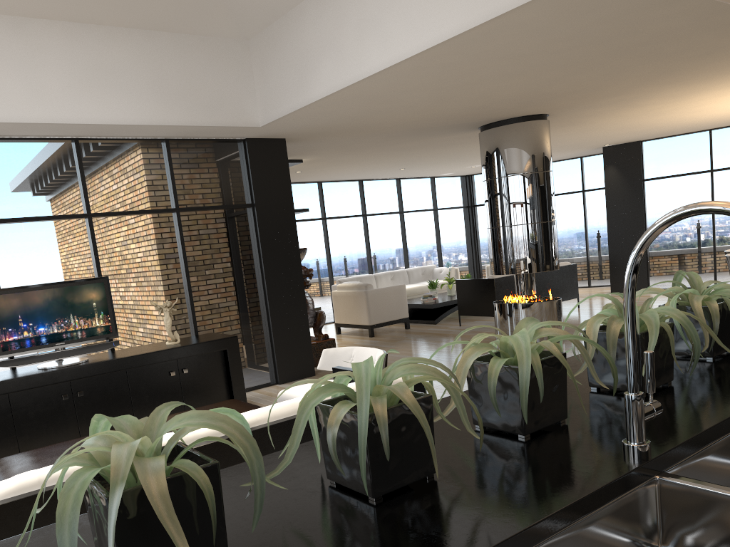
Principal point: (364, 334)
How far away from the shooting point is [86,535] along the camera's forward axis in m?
1.02

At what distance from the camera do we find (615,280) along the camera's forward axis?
1196 cm

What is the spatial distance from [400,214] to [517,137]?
6.00 metres

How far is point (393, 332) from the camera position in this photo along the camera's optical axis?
399 inches

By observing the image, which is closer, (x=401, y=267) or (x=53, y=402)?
(x=53, y=402)

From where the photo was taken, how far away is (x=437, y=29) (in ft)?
13.7

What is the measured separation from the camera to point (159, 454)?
0.87 metres

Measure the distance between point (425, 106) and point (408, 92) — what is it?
0.70 m

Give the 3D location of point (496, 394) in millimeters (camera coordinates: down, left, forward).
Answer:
(122, -266, 1273)

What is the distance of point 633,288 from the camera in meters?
1.06

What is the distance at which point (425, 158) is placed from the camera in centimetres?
1036

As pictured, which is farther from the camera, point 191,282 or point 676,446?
point 191,282

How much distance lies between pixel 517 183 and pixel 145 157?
421cm

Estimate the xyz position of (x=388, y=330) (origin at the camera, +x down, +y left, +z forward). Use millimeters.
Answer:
(-61, -399, 10523)

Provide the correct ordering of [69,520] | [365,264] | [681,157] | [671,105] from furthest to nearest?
[365,264] > [681,157] > [671,105] > [69,520]

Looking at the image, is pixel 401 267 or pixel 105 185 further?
pixel 401 267

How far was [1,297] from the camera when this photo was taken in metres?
5.15

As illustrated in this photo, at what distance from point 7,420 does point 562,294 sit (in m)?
8.15

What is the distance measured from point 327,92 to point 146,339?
118 inches

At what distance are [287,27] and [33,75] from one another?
7.04 ft

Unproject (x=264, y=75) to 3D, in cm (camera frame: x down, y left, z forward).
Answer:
(-248, 97, 604)

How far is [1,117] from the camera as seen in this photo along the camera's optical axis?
4942 millimetres

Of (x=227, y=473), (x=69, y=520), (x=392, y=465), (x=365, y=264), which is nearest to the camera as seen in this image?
(x=69, y=520)
